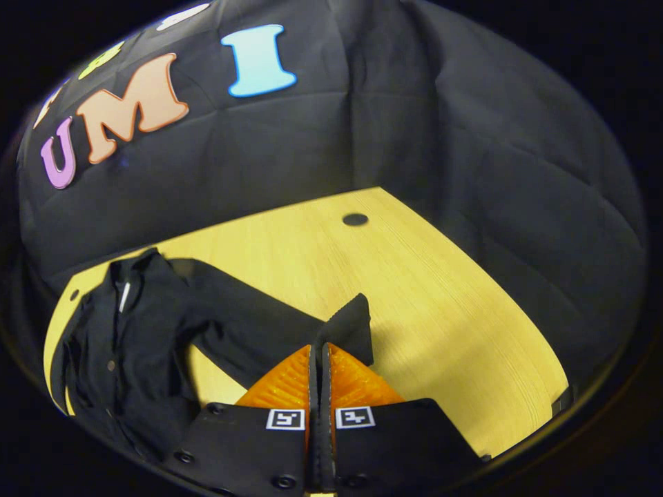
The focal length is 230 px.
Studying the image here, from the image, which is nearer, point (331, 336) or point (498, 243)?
point (331, 336)

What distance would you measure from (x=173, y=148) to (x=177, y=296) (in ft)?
1.430

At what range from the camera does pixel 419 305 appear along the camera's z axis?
11.68 inches

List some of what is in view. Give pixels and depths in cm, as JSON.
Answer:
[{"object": "yellow wooden table", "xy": [427, 290], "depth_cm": 31.9}]

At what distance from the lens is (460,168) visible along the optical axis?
62.0cm

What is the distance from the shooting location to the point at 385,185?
0.644m

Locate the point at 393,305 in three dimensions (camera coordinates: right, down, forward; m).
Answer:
(0.088, 0.088, 0.301)

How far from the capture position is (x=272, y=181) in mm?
557

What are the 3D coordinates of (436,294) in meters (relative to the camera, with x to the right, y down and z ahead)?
(0.159, 0.073, 0.311)

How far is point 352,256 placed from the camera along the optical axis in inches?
15.41

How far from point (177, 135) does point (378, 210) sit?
0.551 metres

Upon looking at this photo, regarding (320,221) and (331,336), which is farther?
(320,221)

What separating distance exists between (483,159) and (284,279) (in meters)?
0.687

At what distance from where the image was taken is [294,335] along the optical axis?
25.6 cm

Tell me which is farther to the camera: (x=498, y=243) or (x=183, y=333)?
(x=498, y=243)

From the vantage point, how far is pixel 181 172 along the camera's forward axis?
471 millimetres

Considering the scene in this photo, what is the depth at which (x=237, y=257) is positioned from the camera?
409 millimetres

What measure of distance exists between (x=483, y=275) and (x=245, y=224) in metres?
0.511
